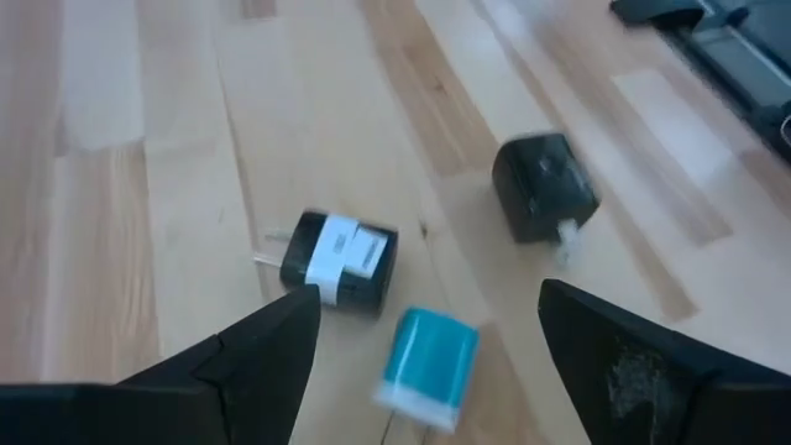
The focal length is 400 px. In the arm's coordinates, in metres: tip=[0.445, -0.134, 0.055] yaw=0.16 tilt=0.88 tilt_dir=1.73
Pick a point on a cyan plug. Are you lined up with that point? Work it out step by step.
Cyan plug: pixel (425, 362)
Where the gripper would land if lowered straight down: (427, 331)
Error right in the image ≈ -0.002 m
Error up in the image ≈ -0.011 m
Image right, in the arm's axes = (cos(yaw), sin(yaw)) = (cos(0.16), sin(0.16)) = (0.987, 0.159)
Image up, in the arm's axes = (-sin(yaw), cos(yaw)) = (-0.159, 0.987)
Move = error right × image right + error up × image up = -0.002 × (0.987, 0.159) + (-0.011) × (-0.159, 0.987) = (0.000, -0.011) m
New position = tip + move = (0.445, -0.134) + (0.000, -0.011) = (0.445, -0.145) m
Distance to move = √(0.000² + (-0.011)²) = 0.011 m
Lined up (within 0.02 m)? 0.011 < 0.02, so yes
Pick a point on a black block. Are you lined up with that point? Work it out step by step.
Black block: pixel (543, 186)
Where the gripper would land if lowered straight down: (427, 331)
Error right in the image ≈ 0.049 m
Error up in the image ≈ 0.060 m
Image right, in the arm's axes = (cos(yaw), sin(yaw)) = (cos(0.16), sin(0.16)) = (0.987, 0.159)
Image up, in the arm's axes = (-sin(yaw), cos(yaw)) = (-0.159, 0.987)
Move = error right × image right + error up × image up = 0.049 × (0.987, 0.159) + 0.060 × (-0.159, 0.987) = (0.039, 0.067) m
New position = tip + move = (0.445, -0.134) + (0.039, 0.067) = (0.484, -0.067) m
Distance to move = √(0.039² + 0.067²) = 0.078 m
Lined up (within 0.02 m)? 0.078 ≥ 0.02, so no
